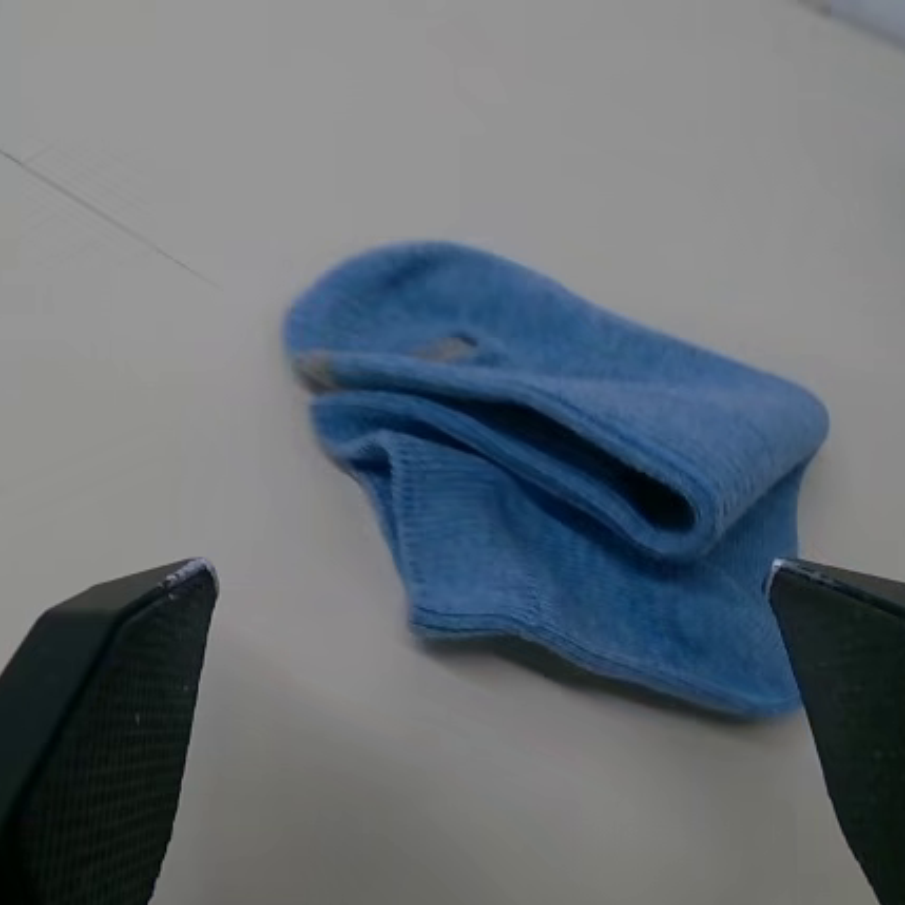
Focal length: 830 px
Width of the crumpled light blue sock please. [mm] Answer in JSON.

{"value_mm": 105}

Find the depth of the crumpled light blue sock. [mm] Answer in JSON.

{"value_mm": 160}

